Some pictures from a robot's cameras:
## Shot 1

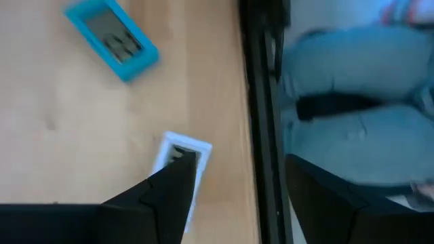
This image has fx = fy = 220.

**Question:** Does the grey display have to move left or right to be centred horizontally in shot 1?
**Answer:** right

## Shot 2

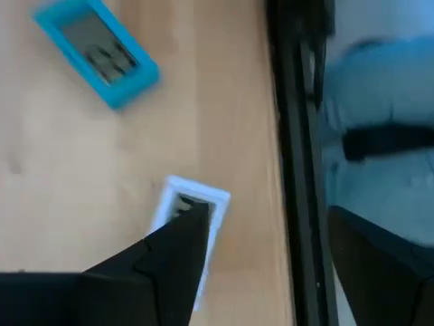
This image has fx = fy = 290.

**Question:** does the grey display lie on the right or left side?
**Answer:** left

